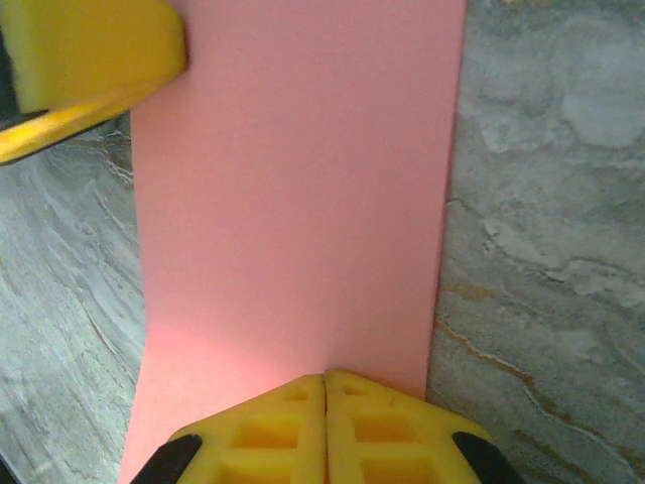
which of the spot at column 90, row 421 and the spot at column 307, row 120 does the camera see from farther away
the spot at column 90, row 421
depth from camera for the spot at column 534, row 192
(Unit: mm)
62 mm
The spot at column 288, row 442 — depth? (Unit: mm)
72 mm
What's the depth to the spot at column 188, row 135? (Unit: mm)
106 mm
Check whether the distance from the camera to the spot at column 292, row 416 is below 100 mm. Write 1 for yes and 0 for no.
1
Please report the distance between the lens and the spot at column 444, row 140. (Unit: mm)
68 mm
How far off is the spot at column 90, row 421 from the spot at column 188, row 135? (Unit: mm)
163 mm
